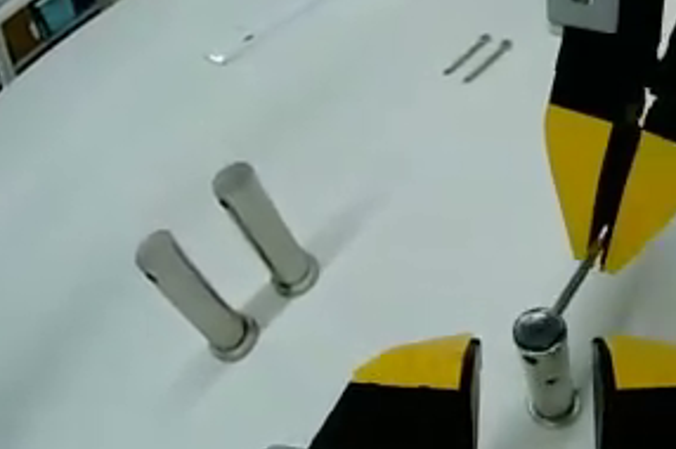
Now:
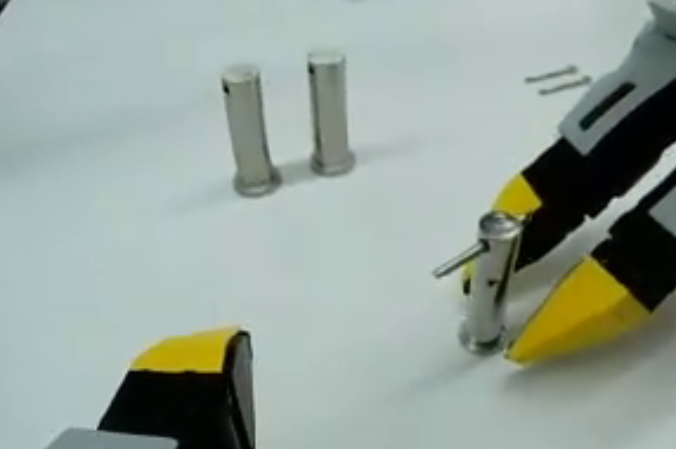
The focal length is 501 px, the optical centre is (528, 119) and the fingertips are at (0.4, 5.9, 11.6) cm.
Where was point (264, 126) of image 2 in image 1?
[205, 279]
